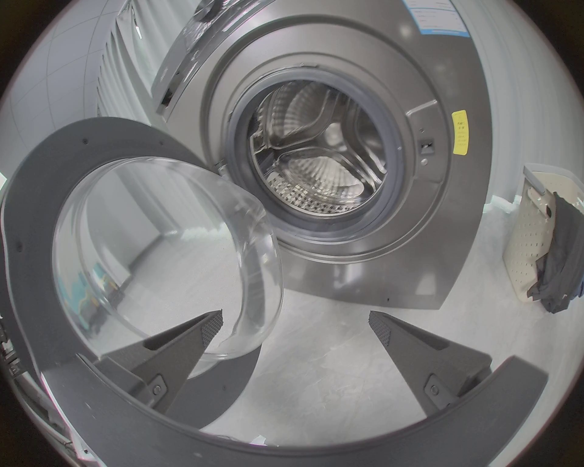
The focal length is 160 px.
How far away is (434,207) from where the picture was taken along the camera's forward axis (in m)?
0.176

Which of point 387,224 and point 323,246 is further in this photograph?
point 323,246

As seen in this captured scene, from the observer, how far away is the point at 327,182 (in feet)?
1.750

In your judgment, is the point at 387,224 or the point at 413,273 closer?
the point at 387,224

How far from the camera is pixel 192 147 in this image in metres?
0.311

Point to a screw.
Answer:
(433, 389)

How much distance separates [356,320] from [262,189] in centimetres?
48.0

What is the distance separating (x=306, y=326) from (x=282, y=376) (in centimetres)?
18.5

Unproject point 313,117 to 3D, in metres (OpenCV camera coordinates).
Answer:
(0.065, -0.355, 0.419)

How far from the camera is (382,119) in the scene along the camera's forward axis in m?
0.145

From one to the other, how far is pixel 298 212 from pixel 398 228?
23.0 cm

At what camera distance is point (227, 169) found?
295 mm

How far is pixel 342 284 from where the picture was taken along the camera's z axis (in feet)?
1.318

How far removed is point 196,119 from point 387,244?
1.406 ft

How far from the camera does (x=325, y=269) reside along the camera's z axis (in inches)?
13.65

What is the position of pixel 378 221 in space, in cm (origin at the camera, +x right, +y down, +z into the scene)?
(13.0, -1.7, 22.2)

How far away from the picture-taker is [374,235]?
238mm

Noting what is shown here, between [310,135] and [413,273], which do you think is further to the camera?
[310,135]
